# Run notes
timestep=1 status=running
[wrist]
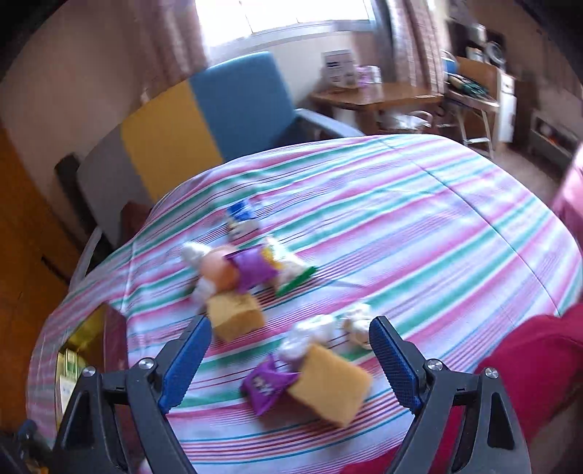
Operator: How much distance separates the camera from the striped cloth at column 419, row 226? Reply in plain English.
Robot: The camera is 29.7 cm from the striped cloth at column 419, row 226.
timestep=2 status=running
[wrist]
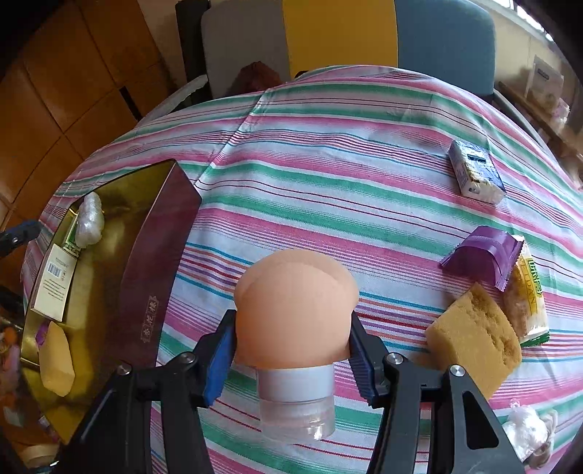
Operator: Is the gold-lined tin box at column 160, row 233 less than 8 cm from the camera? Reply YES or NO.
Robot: NO
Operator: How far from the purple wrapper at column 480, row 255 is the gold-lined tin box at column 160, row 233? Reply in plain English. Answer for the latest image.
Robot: I get 23.6 cm.
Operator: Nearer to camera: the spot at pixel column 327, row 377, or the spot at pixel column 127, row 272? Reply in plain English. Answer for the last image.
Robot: Pretty sure it's the spot at pixel column 327, row 377.
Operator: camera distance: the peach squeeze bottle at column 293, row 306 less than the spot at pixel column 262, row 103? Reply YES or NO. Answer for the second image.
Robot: YES
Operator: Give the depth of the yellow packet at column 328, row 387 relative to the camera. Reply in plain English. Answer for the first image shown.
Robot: Roughly 16.8 cm.
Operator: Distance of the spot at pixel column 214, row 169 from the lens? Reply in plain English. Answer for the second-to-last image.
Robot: Estimated at 47.9 cm.
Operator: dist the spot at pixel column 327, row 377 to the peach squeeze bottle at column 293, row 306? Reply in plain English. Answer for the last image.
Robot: The distance is about 3.7 cm.
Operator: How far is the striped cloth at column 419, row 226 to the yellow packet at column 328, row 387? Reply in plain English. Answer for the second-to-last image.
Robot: Somewhere around 26.0 cm.
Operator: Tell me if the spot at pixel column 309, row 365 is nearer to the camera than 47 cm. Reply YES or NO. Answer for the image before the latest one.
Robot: YES
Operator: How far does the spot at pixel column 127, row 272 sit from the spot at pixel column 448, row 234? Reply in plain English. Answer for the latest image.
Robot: 24.6 cm or so.
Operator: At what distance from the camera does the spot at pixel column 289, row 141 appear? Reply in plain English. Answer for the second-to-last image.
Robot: It's roughly 89.5 cm from the lens.
